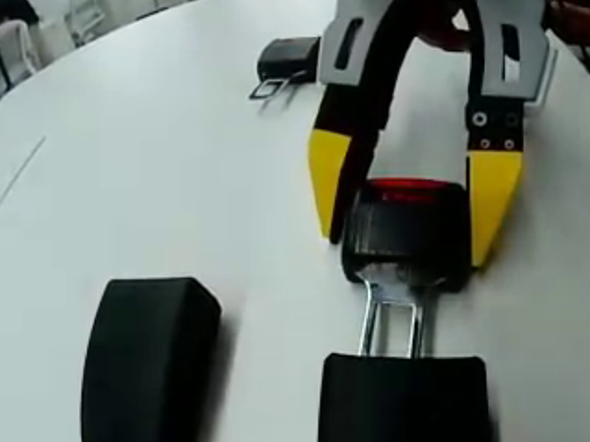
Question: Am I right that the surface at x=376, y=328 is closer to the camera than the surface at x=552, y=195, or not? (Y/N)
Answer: Y.

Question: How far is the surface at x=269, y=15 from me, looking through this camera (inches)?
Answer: 17.7

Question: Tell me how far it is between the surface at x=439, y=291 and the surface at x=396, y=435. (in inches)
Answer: 3.0

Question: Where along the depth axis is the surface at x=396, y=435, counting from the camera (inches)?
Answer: 3.3

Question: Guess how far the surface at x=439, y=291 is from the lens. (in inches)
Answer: 5.8

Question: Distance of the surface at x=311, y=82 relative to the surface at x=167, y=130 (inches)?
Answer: 4.5

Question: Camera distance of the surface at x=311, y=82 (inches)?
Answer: 11.4

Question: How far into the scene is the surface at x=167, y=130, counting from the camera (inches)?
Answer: 11.5

